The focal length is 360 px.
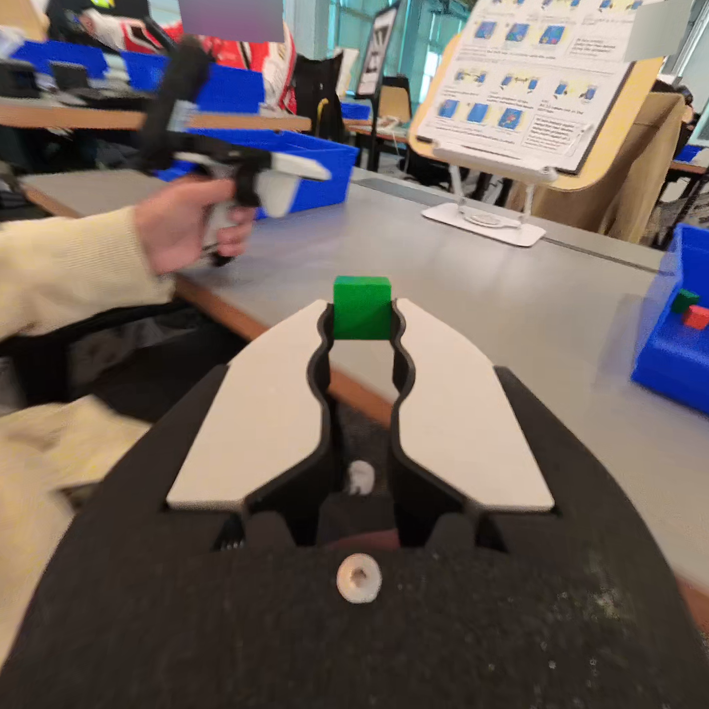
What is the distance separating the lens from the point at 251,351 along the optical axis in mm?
100

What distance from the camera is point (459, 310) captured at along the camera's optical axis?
413 mm

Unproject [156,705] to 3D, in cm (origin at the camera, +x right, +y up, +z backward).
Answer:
(-2.1, -3.8, -4.2)

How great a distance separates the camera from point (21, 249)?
0.304 meters

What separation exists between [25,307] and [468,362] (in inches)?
15.38

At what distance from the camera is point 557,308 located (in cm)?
44.6

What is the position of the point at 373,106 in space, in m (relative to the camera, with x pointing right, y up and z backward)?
(0.076, 0.995, -1.358)

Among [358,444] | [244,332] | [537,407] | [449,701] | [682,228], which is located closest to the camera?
[449,701]

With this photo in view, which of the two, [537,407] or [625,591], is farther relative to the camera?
[537,407]

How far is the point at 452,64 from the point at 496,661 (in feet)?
2.659

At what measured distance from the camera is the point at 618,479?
24.8cm

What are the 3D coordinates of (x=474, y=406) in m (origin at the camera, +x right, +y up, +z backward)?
(0.028, -0.011, -0.082)

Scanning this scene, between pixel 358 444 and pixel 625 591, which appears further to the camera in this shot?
pixel 358 444

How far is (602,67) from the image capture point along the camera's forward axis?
50.2cm

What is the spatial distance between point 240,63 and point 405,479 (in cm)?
168.9

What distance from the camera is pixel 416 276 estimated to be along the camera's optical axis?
1.552 ft

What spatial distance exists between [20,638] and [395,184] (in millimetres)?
1018

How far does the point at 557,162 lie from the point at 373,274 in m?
0.354

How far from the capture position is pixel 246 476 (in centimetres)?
6.9

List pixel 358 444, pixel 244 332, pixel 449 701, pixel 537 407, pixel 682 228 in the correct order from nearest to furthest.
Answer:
pixel 449 701 < pixel 537 407 < pixel 244 332 < pixel 682 228 < pixel 358 444

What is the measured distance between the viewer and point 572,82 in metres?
0.519

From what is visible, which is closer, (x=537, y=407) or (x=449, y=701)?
(x=449, y=701)

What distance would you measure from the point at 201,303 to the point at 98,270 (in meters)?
0.099
